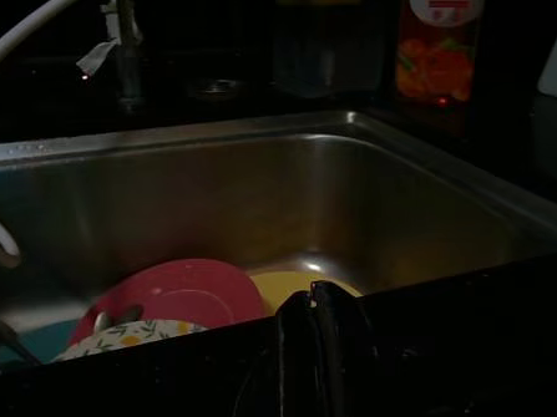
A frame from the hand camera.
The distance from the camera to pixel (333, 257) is 63.3 centimetres.
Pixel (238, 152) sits 59.0 centimetres from the camera.
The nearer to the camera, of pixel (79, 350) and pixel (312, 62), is pixel (79, 350).
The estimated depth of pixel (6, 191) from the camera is 52.3 centimetres.
